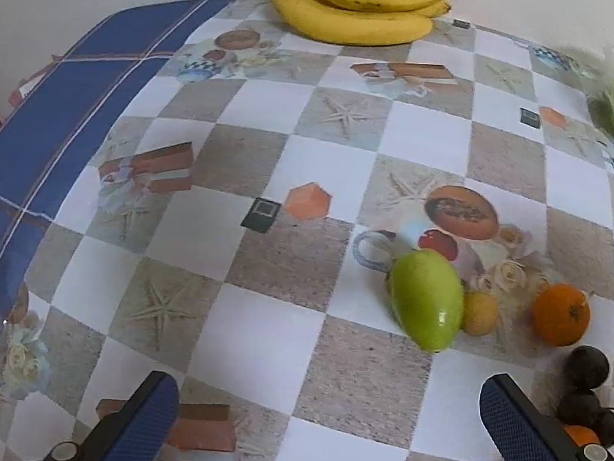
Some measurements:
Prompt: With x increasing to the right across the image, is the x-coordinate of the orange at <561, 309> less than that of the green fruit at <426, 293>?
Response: No.

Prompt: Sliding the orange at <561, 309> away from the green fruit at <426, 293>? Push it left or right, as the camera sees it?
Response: Right.

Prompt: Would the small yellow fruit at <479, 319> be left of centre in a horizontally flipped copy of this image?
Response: Yes.

